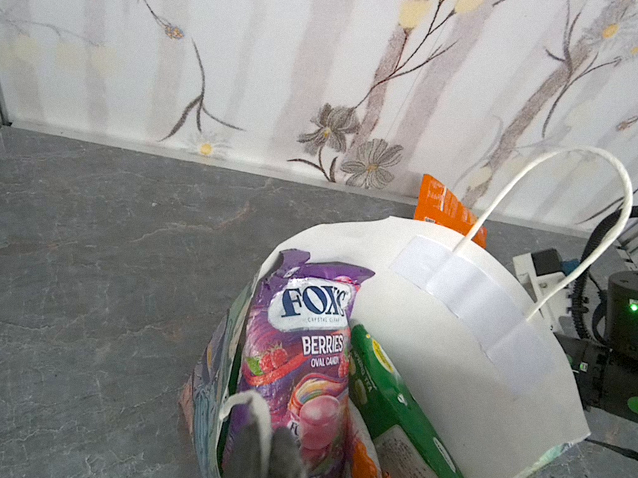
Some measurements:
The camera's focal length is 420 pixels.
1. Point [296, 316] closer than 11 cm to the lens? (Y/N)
N.
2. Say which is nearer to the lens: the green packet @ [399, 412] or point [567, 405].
Point [567, 405].
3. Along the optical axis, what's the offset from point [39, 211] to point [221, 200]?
12.8 cm.
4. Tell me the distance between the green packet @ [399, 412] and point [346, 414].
5.4 cm.
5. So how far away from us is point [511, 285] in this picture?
30.1 cm.
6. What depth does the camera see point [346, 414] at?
28.7 cm.
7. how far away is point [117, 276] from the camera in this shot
46.3 cm.
